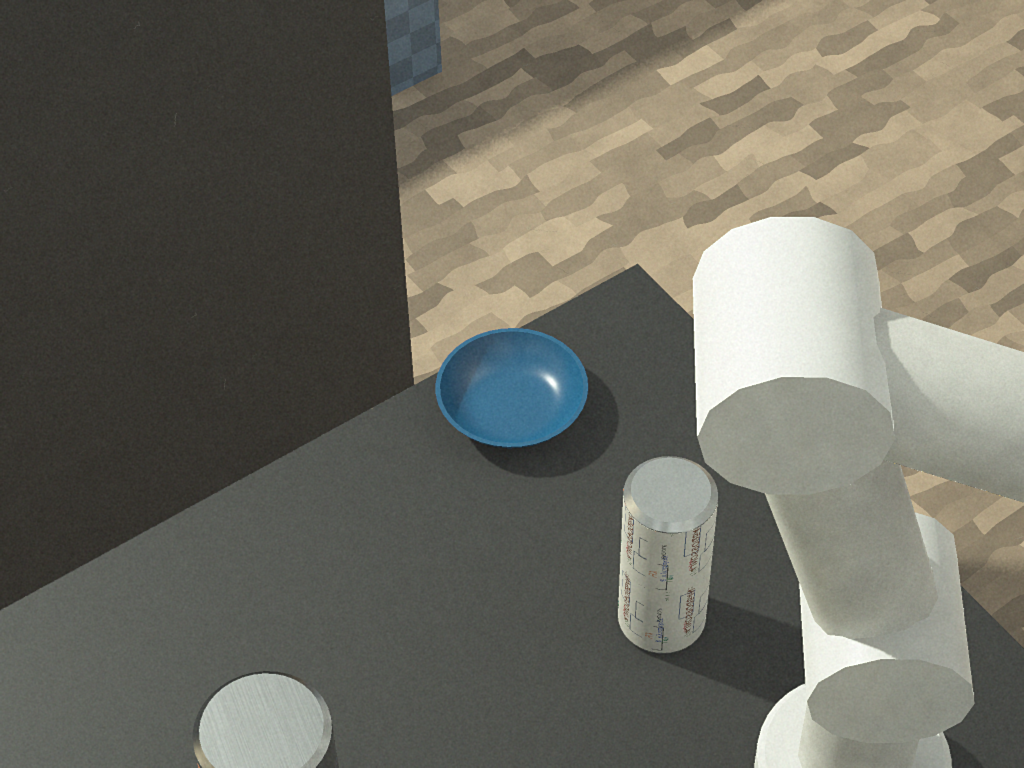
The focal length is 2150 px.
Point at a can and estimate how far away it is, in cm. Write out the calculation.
Pixel: (666, 553)
Opposite edges: (621, 552), (711, 557)
Apparent size = √((711 - 621)² + (557 - 552)²) = 90 px
Actual size ≈ 5.1 cm
Distance from the camera = focal length · actual size / apparent size = 2150 · 5.1 / 90 = 121.8 cm
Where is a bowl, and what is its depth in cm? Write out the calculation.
Pixel: (511, 387)
Opposite edges: (436, 388), (587, 388)
Apparent size = 587 - 436 = 151 px
Actual size ≈ 9.8 cm
Distance from the camera = focal length · actual size / apparent size = 2150 · 9.8 / 151 = 139.5 cm
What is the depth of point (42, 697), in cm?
128.1
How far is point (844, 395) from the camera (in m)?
0.889
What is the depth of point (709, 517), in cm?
119.8
